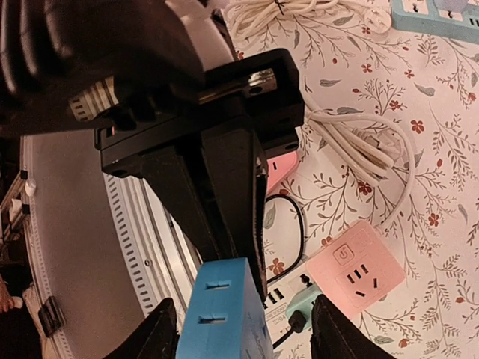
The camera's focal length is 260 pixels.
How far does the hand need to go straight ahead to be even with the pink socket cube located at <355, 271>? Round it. 6 cm
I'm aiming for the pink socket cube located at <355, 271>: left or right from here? Right
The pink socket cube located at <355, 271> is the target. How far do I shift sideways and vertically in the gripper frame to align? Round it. 8 cm right, then 5 cm down
